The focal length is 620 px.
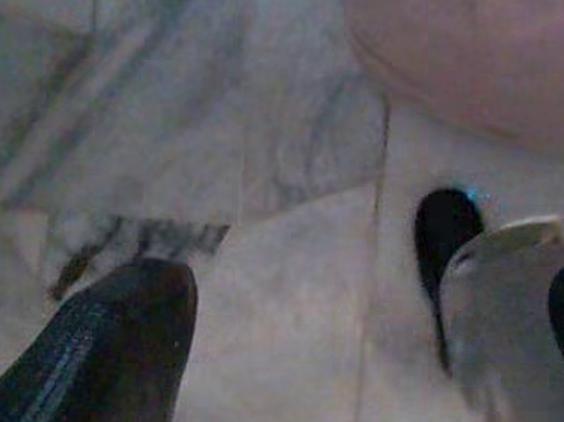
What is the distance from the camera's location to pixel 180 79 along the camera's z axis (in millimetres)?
657

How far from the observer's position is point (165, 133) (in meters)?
0.662

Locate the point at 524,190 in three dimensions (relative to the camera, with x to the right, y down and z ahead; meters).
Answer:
(0.242, -0.021, 0.600)

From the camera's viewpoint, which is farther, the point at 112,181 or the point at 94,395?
the point at 112,181

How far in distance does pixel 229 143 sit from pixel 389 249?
0.650 ft

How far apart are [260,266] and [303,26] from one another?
250 millimetres

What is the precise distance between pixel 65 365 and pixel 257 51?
0.605 metres

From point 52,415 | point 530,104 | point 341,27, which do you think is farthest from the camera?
point 341,27

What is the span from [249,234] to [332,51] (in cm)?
20.5

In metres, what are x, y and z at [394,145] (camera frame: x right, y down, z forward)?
(0.114, -0.066, 0.621)

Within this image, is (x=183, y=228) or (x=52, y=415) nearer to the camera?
(x=52, y=415)

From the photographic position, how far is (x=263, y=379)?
0.656 m

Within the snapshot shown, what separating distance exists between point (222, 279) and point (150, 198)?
0.378 ft

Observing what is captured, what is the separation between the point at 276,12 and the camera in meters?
0.639

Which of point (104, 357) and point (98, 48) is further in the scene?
point (98, 48)

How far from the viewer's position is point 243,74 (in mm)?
646

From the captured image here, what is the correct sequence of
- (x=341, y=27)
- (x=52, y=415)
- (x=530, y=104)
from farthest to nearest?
(x=341, y=27), (x=530, y=104), (x=52, y=415)

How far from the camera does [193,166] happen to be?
25.90 inches

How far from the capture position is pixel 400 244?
0.624 meters

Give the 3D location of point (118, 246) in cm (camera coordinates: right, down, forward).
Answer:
(-17.4, 3.9, 67.7)

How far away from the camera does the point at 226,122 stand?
65.0cm

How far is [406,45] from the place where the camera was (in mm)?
365

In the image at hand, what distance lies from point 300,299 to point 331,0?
1.005 ft
